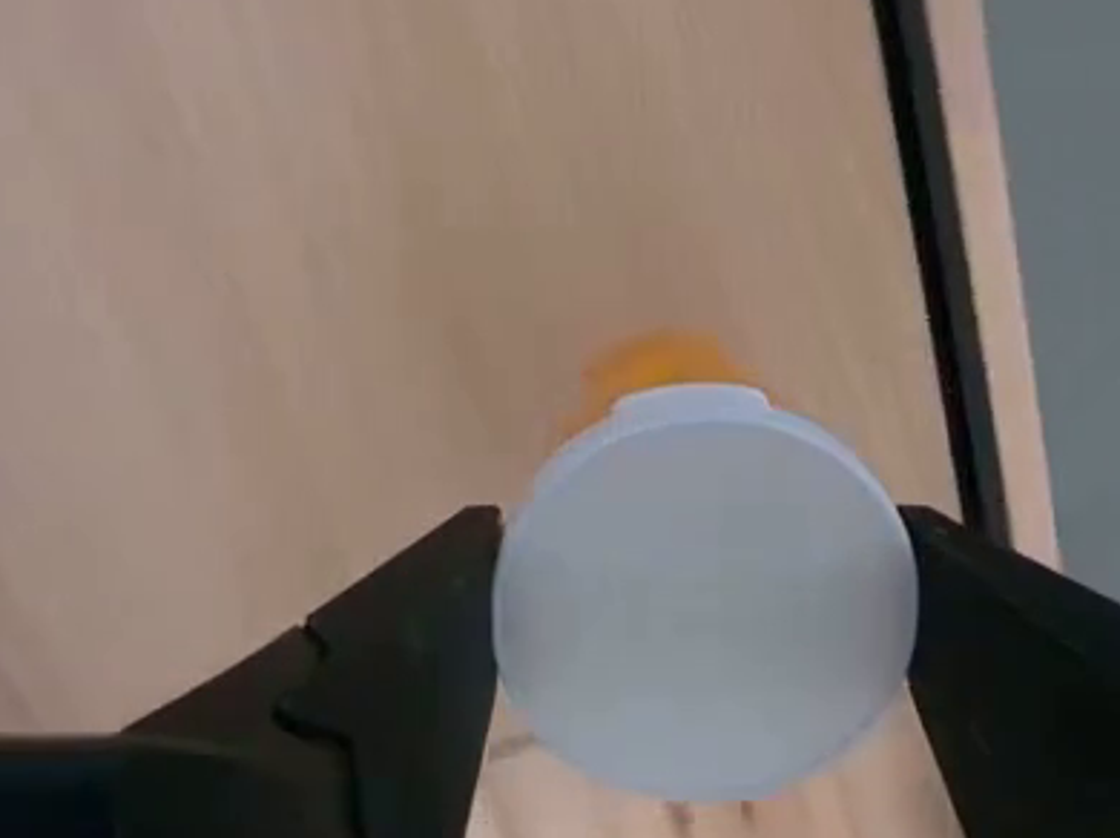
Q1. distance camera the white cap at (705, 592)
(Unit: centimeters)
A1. 9.4 cm

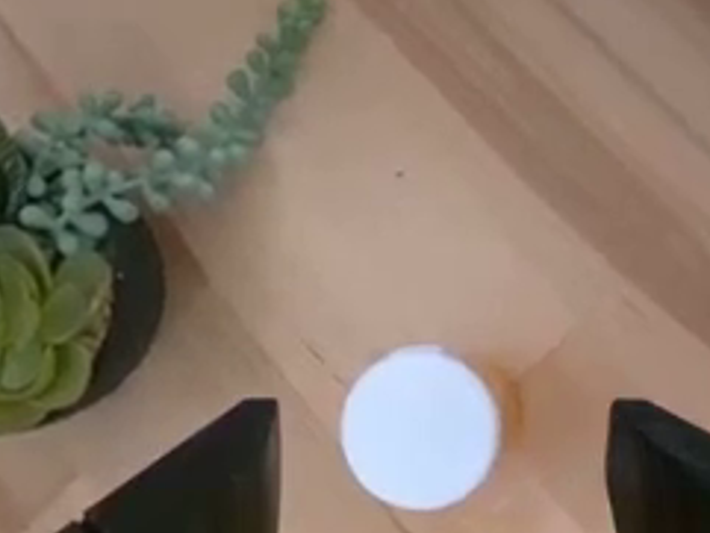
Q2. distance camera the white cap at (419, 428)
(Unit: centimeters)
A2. 26.9 cm

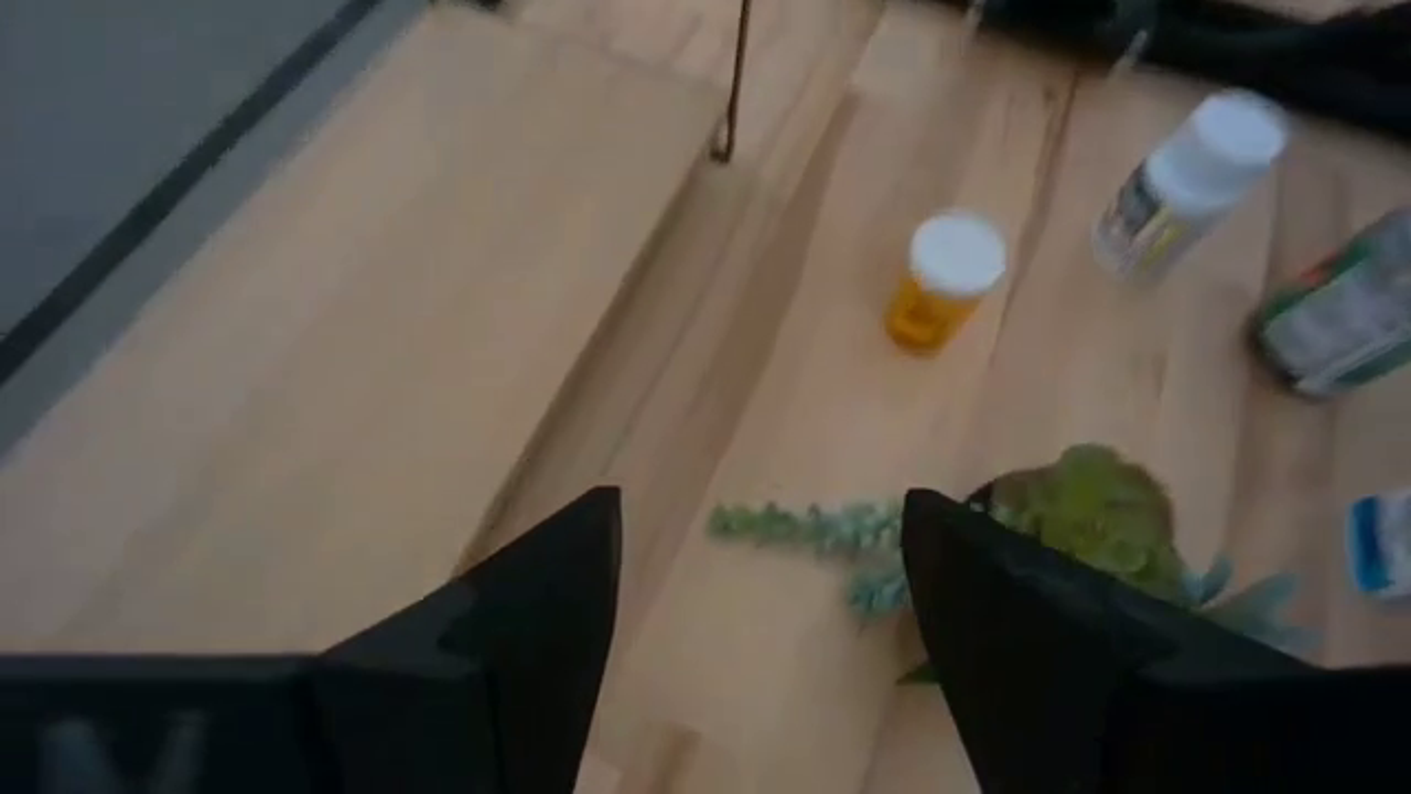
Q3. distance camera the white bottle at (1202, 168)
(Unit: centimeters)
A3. 34.9 cm

